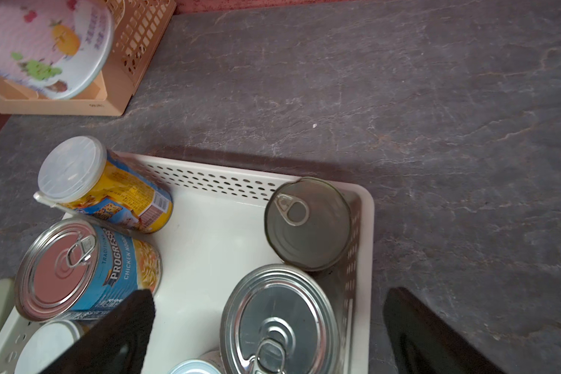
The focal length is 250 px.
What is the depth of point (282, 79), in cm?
43.7
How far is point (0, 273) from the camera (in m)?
0.377
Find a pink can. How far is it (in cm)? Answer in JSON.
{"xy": [32, 29], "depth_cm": 13.9}
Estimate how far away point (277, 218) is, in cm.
21.8
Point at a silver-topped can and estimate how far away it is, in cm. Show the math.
Pixel: (280, 340)
Edge pixels: (220, 326), (337, 326)
Size in the image = 337 - 220 = 117 px
Actual size ≈ 8.5 cm
Depth = focal length × actual size / size in the image = 250 × 8.5 / 117 = 18.2 cm
